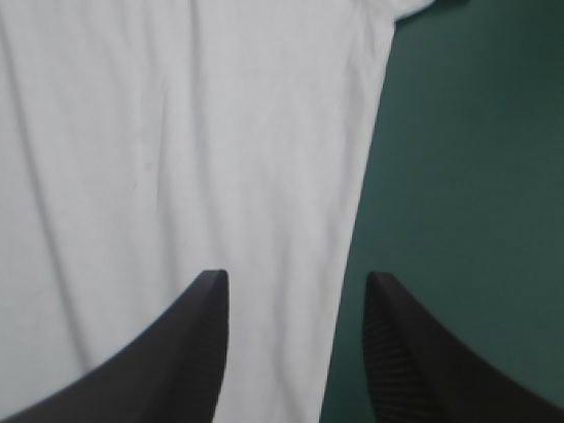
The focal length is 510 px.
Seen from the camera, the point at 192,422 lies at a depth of 0.092m.
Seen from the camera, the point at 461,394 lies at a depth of 0.073m.
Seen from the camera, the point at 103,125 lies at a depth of 0.353m.
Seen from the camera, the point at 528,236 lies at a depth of 0.306m.
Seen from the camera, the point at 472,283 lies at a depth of 0.303m.
